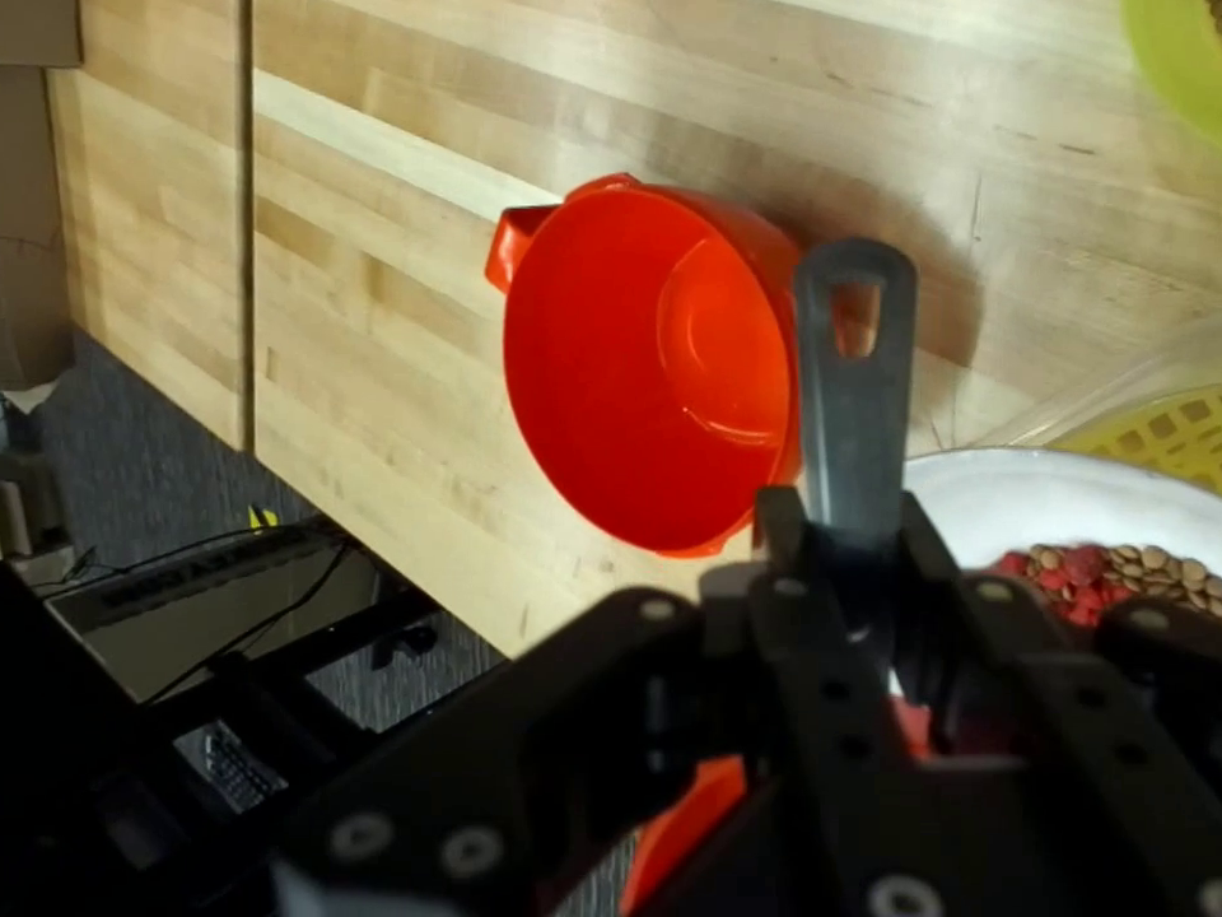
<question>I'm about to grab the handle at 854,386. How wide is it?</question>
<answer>Roughly 0.016 meters</answer>
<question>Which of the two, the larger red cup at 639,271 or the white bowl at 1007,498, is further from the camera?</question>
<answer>The larger red cup</answer>
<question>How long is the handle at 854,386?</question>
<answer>Roughly 0.049 meters</answer>
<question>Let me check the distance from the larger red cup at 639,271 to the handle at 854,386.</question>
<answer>Roughly 0.272 meters</answer>
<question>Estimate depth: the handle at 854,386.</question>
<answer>Roughly 0.143 meters</answer>
